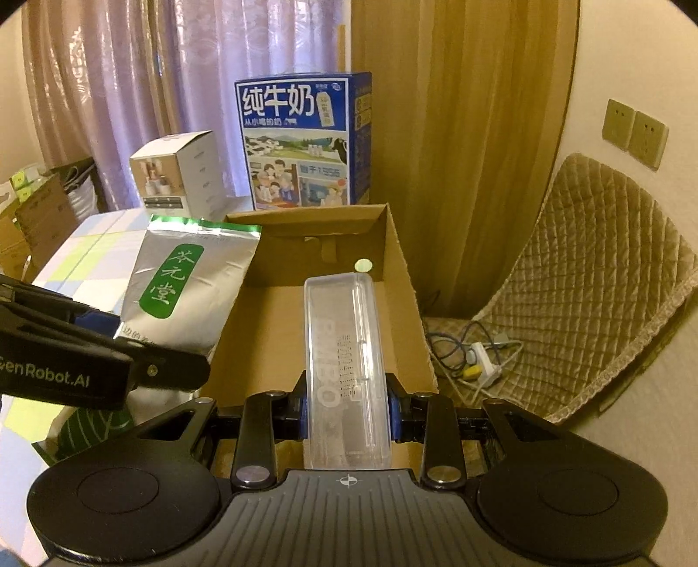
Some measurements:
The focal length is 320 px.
camera distance: the surface at (172, 151) less than the surface at (144, 266)? Write 1 for yes and 0 for no.
Answer: 0
Next: the surface at (245, 66) or the surface at (201, 232), which is closer to the camera?
Answer: the surface at (201, 232)
What's the as-the-crow-flies distance from the surface at (395, 408) to the surface at (144, 266)?
Answer: 0.150 m
Depth estimate for the surface at (320, 463), please.
Answer: 0.096 m
